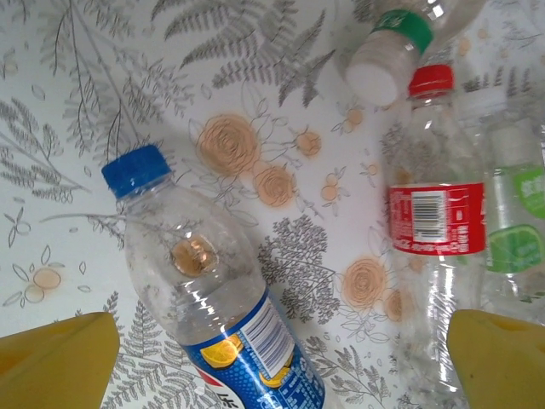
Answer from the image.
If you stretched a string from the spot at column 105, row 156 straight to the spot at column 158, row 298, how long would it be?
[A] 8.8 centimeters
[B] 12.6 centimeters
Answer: [A]
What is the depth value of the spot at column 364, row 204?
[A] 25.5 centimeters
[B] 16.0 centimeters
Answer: [A]
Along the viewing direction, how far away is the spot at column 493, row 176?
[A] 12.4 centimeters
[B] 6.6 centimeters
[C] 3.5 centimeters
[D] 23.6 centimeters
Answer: [D]
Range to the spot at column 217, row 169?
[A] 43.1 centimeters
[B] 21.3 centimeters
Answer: [B]
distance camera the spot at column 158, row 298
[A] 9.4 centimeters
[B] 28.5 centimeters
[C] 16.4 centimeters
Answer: [C]
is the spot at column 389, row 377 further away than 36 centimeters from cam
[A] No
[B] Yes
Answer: [A]
